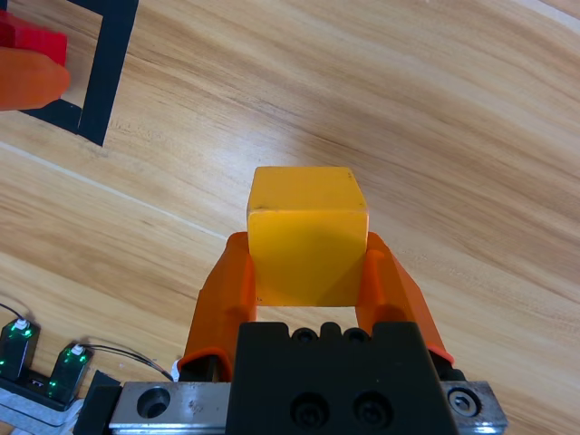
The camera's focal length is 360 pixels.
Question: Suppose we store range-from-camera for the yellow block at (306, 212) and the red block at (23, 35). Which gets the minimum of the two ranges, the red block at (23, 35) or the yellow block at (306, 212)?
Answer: The yellow block

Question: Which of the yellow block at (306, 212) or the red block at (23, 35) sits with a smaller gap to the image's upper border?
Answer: The red block

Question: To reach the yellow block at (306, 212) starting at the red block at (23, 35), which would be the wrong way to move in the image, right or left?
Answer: Left

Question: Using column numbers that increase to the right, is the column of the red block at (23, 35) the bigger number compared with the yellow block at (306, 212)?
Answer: No

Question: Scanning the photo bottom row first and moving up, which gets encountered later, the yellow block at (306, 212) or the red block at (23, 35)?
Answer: The red block

